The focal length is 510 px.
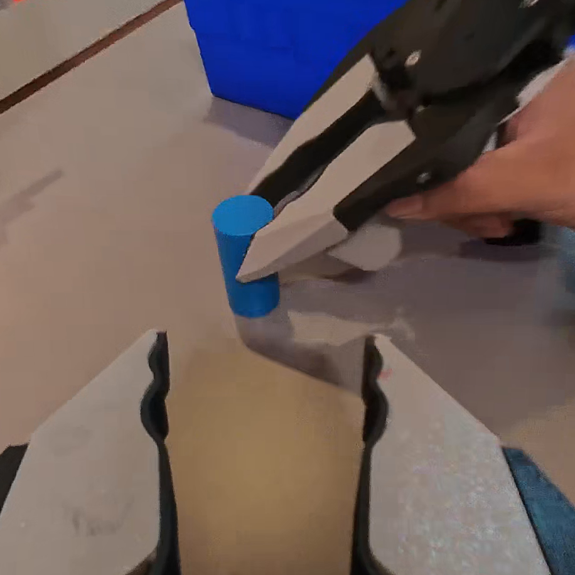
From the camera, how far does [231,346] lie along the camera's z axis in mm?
274

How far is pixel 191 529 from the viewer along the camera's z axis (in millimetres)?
205

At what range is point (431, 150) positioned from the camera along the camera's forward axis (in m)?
0.194

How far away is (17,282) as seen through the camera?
0.317 metres

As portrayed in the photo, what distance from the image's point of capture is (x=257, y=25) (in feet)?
1.238

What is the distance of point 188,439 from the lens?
0.236 metres

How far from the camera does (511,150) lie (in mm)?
214
